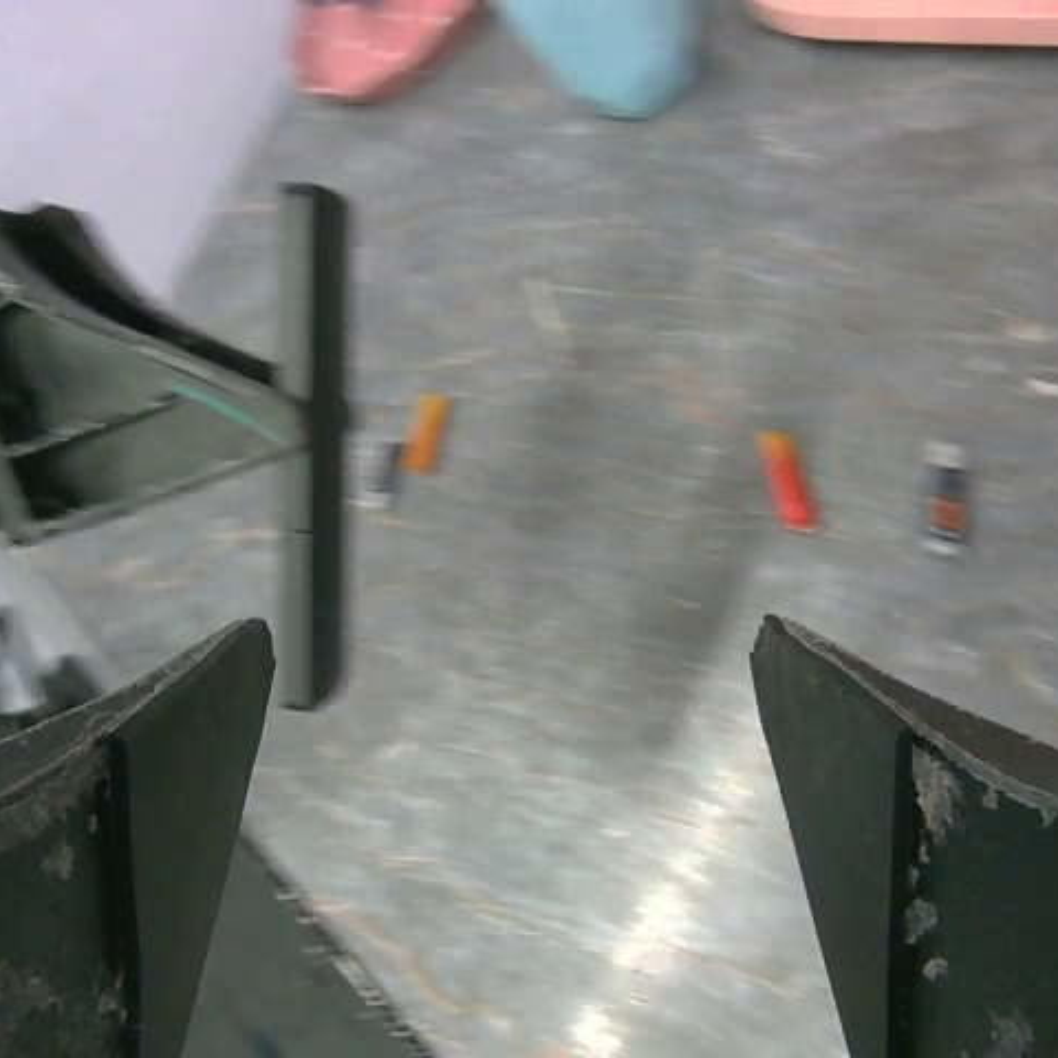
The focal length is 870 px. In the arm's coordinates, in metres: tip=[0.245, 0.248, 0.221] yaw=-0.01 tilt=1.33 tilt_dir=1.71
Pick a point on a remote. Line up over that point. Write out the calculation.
Remote: pixel (946, 499)
Going straight down, the gripper lands at: (819, 767)
Error right in the image ≈ 0.061 m
Error up in the image ≈ 0.089 m
Image right, in the arm's axes = (cos(yaw), sin(yaw)) = (cos(-0.01), sin(-0.01)) = (1.000, -0.010)
Image up, in the arm's axes = (-sin(yaw), cos(yaw)) = (0.010, 1.000)
Move = error right * image right + error up * image up = 0.061 * (1.000, -0.010) + 0.089 * (0.010, 1.000) = (0.062, 0.088) m
New position = tip + move = (0.245, 0.248) + (0.062, 0.088) = (0.307, 0.336) m
Length of the move = sqrt(0.062^2 + 0.088^2) = 0.108 m
Lined up before moving (within 0.02 m)? 0.108 >= 0.02, so no
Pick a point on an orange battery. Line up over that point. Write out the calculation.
Orange battery: pixel (426, 435)
Going straight down, the gripper lands at: (819, 767)
Error right in the image ≈ -0.180 m
Error up in the image ≈ 0.189 m
Image right, in the arm's axes = (cos(yaw), sin(yaw)) = (cos(-0.01), sin(-0.01)) = (1.000, -0.010)
Image up, in the arm's axes = (-sin(yaw), cos(yaw)) = (0.010, 1.000)
Move = error right * image right + error up * image up = -0.180 * (1.000, -0.010) + 0.189 * (0.010, 1.000) = (-0.178, 0.191) m
New position = tip + move = (0.245, 0.248) + (-0.178, 0.191) = (0.067, 0.439) m
Length of the move = sqrt((-0.178)^2 + 0.191^2) = 0.261 m
Lined up before moving (within 0.02 m)? 0.261 >= 0.02, so no
